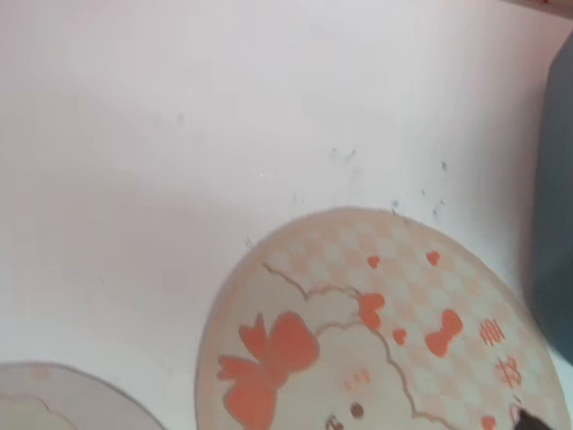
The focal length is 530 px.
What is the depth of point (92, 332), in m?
0.25
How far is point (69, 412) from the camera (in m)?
0.23
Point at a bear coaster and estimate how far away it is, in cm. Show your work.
Position in the image: (376, 363)
Edge pixels: (197, 421), (568, 421)
Apparent span = 568 - 197 = 371 px
Physical span ≈ 17.6 cm
Depth = focal length · physical span / apparent span = 530 · 17.6 / 371 = 25.1 cm
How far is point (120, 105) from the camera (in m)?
0.32
